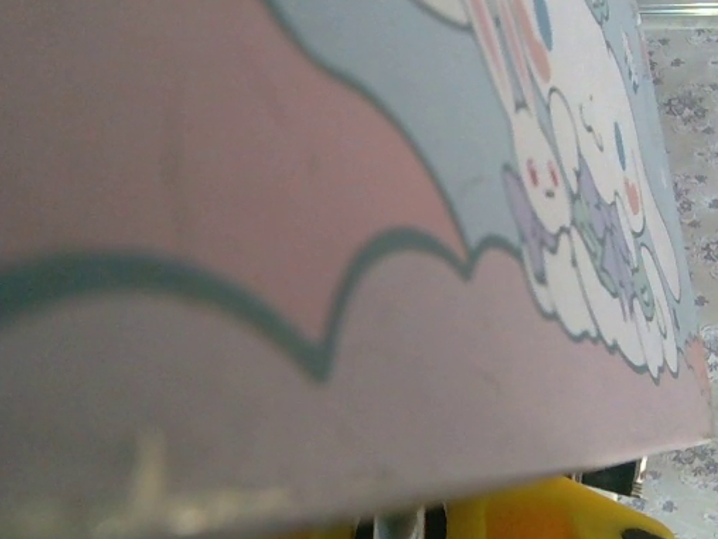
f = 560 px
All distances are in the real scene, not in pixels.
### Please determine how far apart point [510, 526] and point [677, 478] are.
25.7 inches

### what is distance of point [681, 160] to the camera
25.4 inches

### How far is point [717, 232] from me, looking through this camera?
24.4 inches

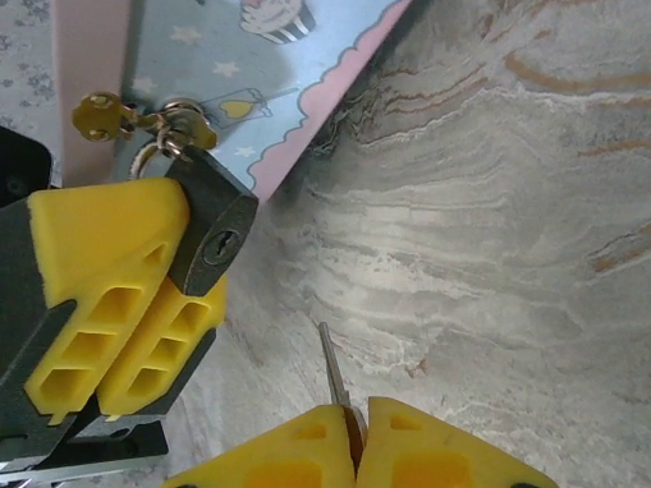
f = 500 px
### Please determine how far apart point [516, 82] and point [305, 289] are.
5.3 inches

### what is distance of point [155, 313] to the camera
5.5 inches

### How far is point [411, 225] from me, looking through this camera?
5.8 inches

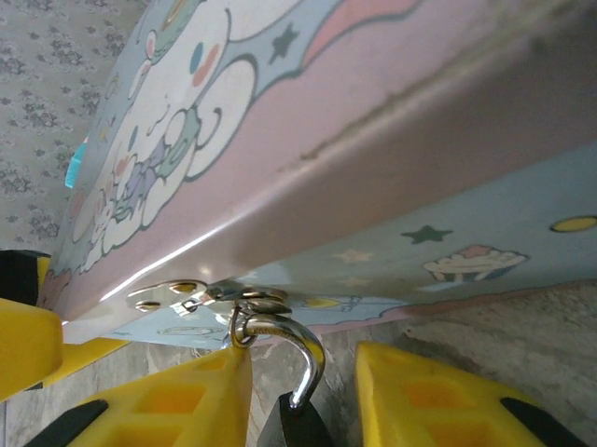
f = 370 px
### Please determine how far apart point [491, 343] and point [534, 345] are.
0.4 inches

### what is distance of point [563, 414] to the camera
2.8 inches

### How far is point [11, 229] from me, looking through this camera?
22.9 inches

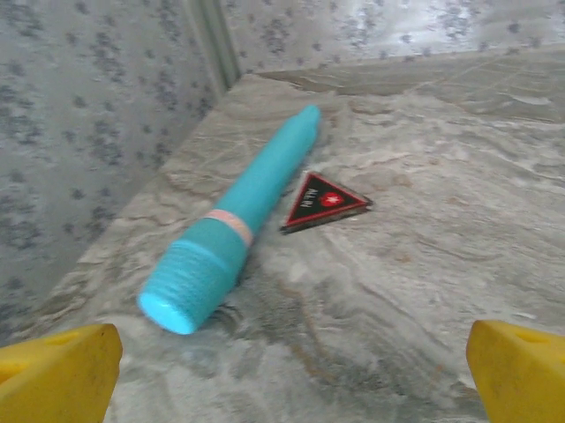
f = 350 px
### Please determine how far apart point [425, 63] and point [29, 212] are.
17.0 inches

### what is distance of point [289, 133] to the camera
11.3 inches

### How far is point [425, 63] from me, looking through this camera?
15.8 inches

